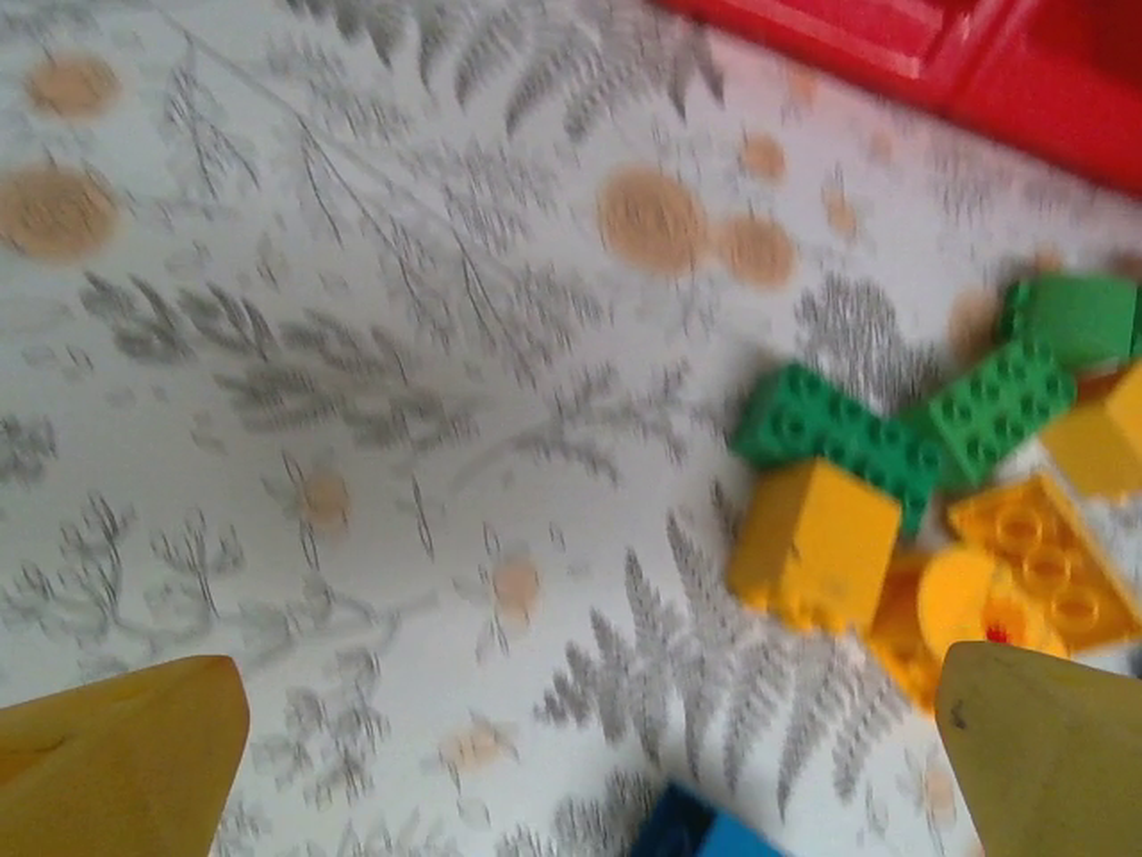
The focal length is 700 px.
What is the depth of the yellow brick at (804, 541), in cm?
19.9
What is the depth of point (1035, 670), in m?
0.080
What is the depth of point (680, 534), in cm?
21.8
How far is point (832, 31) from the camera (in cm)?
24.1
